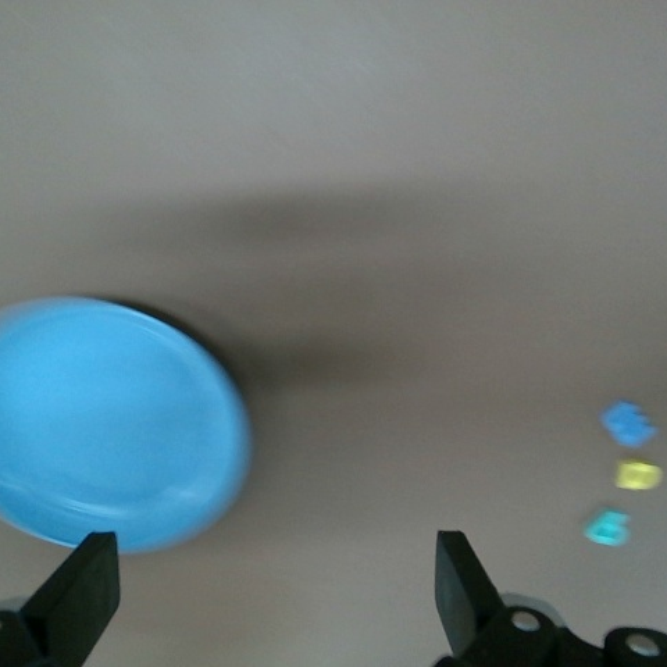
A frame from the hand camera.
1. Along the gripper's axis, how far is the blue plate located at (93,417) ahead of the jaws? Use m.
0.226
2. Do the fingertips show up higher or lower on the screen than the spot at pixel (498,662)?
Higher
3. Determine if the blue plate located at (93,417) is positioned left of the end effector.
Yes
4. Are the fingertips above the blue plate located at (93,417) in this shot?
No
